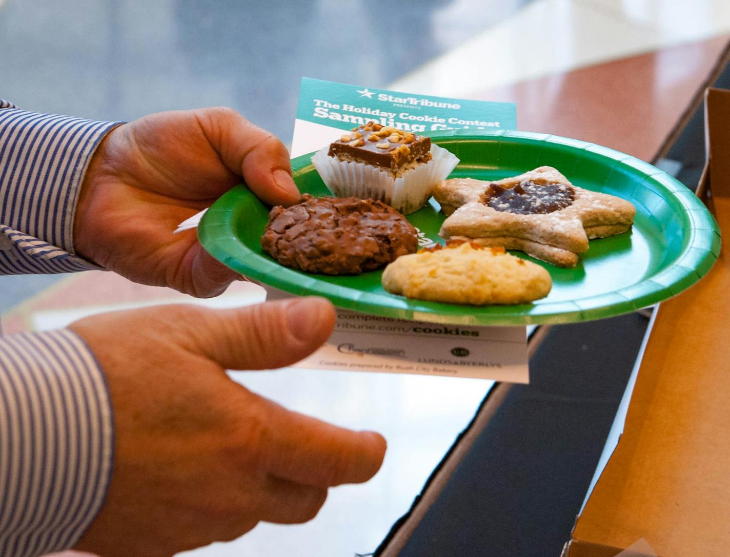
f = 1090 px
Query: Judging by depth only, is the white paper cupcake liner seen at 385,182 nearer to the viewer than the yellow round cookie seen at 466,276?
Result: no
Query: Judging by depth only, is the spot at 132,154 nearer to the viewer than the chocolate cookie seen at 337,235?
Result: no
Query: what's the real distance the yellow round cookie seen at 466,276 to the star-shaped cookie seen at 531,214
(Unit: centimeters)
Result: Roughly 8.2 cm.
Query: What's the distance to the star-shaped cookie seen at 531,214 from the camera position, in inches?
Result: Somewhere near 18.9 in.
